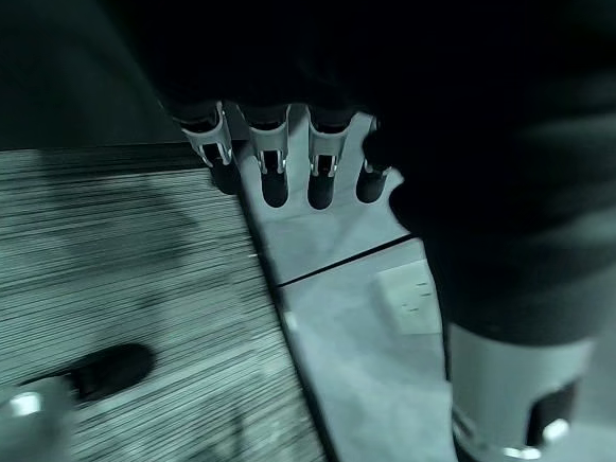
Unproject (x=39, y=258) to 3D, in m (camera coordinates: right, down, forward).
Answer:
(-0.410, 0.042, 0.507)

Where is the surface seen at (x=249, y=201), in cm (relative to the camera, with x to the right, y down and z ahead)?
(-11.9, -5.9, 68.2)

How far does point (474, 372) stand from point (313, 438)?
0.661 m

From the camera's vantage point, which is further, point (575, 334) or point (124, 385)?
point (124, 385)

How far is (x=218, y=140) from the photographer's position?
0.144m

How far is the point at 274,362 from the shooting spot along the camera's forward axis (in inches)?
25.06

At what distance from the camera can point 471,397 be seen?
3.46 inches

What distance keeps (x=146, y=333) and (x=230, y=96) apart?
1.834 ft

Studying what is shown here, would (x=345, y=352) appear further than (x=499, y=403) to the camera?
Yes

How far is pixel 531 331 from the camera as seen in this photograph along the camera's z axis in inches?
2.76

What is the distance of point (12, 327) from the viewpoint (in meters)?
0.466

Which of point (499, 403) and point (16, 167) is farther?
point (16, 167)

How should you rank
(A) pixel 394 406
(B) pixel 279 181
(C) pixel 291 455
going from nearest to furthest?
(B) pixel 279 181 → (A) pixel 394 406 → (C) pixel 291 455

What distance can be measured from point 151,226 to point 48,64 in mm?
396

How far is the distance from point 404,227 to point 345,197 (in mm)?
374

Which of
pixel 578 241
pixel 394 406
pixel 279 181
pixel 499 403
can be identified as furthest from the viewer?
pixel 394 406

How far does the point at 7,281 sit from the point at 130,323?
6.96 inches

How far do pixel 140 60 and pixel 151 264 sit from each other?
0.560 meters

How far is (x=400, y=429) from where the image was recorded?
1.453 ft

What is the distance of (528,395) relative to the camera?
7.7 centimetres

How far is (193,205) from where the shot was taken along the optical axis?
65.4cm

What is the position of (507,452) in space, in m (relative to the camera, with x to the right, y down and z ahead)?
(0.054, 0.060, 0.086)

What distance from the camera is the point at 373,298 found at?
44.1 cm
